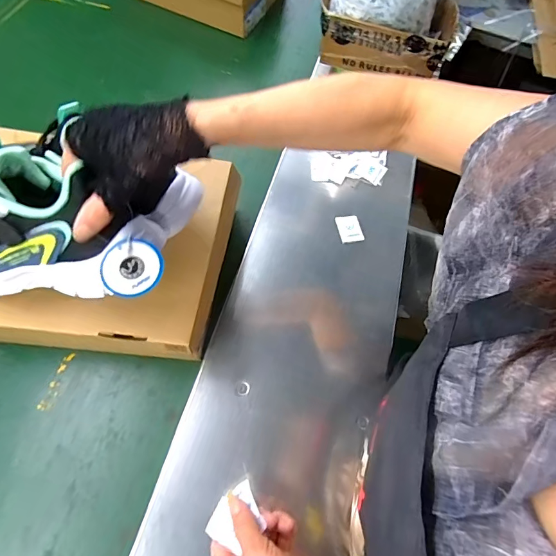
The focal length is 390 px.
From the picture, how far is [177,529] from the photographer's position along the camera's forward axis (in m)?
0.47

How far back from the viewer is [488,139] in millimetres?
233

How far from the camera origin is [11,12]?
0.82 meters

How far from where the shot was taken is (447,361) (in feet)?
0.81

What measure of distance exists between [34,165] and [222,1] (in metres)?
0.64

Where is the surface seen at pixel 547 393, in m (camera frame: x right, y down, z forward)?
(0.134, 0.055, 0.193)

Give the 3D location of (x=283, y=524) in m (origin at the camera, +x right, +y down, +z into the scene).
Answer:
(0.009, 0.218, 0.402)

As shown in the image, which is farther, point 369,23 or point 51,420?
point 369,23

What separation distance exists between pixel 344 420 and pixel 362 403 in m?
0.04

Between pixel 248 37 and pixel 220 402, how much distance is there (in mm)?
736

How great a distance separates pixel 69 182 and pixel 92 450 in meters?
0.34

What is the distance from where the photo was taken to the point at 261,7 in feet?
2.71

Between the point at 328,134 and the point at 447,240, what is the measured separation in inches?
5.14

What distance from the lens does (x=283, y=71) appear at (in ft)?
2.71

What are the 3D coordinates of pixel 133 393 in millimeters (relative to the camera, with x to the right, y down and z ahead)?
(-175, 135, 541)

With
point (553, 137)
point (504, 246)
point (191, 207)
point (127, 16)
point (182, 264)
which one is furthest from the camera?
point (127, 16)

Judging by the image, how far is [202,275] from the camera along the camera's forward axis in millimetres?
481

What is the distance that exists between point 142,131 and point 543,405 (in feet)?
1.01

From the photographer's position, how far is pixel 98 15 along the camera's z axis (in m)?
0.81

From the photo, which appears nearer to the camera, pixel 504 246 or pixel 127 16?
pixel 504 246

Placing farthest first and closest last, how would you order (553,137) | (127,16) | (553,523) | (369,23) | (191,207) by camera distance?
(127,16) > (369,23) > (191,207) > (553,137) > (553,523)

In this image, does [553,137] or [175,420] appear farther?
[175,420]

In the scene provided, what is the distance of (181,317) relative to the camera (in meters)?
0.46
